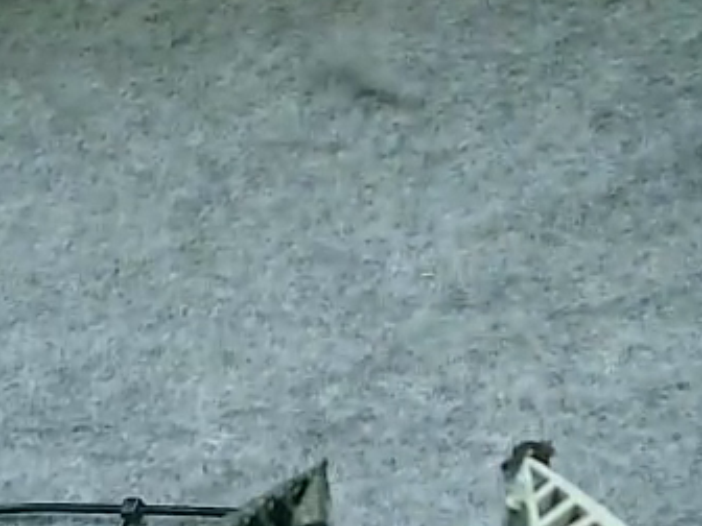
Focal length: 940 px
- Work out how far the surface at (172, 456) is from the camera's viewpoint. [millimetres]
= 224
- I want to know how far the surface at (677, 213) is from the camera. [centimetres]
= 22.9
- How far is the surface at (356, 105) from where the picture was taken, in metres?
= 0.275
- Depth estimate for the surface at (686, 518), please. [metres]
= 0.187
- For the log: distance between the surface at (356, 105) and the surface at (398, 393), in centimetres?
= 9.5
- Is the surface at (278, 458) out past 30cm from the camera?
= no
